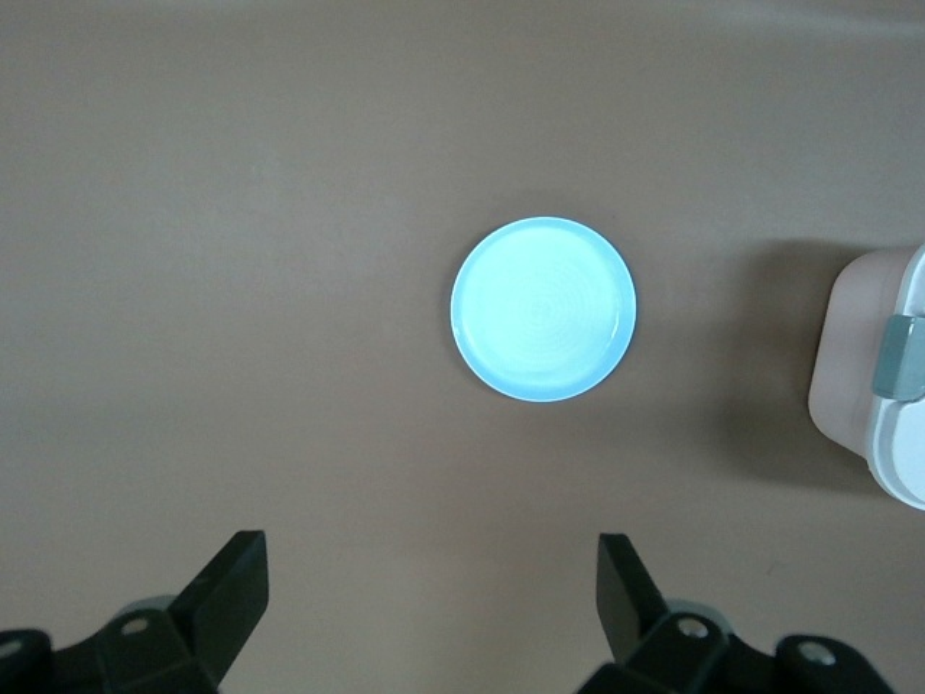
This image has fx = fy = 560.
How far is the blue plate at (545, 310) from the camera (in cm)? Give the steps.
Actual span ≈ 18.8 cm
Edge pixels: (450, 310), (636, 310)
Apparent span = 636 - 450 = 186 px
Depth = focal length * actual span / apparent span = 560 * 18.8 / 186 = 56.6 cm
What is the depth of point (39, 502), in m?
0.621
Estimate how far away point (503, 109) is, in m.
0.555
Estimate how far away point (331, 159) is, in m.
0.565
